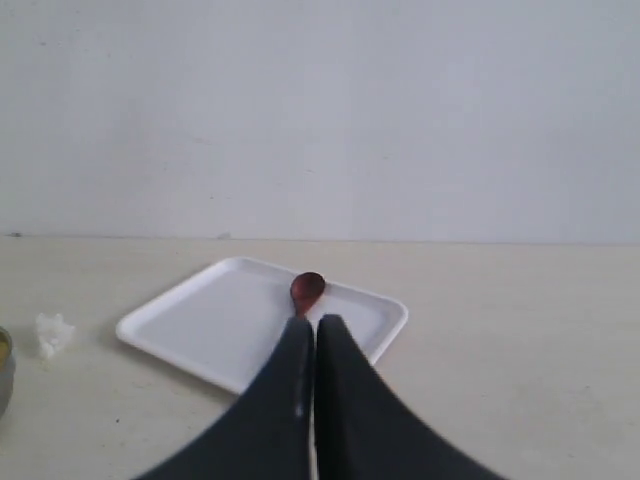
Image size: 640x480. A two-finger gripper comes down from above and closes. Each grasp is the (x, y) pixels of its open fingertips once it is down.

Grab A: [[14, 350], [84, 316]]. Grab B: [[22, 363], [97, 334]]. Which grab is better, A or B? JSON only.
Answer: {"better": "A", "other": "slips"}

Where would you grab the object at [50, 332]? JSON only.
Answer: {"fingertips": [[25, 347], [76, 323]]}

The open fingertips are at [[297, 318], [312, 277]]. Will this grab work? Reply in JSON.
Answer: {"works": true}

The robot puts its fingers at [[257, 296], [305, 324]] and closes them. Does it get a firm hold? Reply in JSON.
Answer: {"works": false, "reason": "misses"}

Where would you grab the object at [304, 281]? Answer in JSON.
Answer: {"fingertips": [[282, 286], [330, 306]]}

